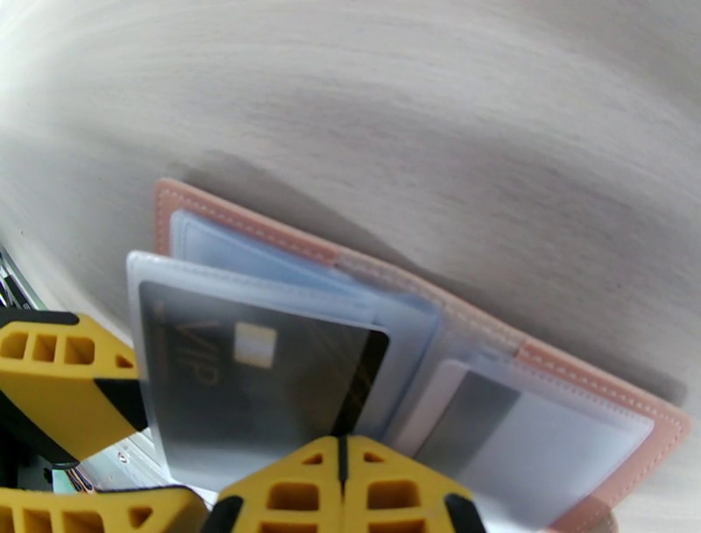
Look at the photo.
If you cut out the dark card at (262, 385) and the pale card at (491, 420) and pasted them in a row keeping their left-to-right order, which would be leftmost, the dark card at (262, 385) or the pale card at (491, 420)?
the dark card
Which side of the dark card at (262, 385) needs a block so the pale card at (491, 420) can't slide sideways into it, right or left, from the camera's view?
right
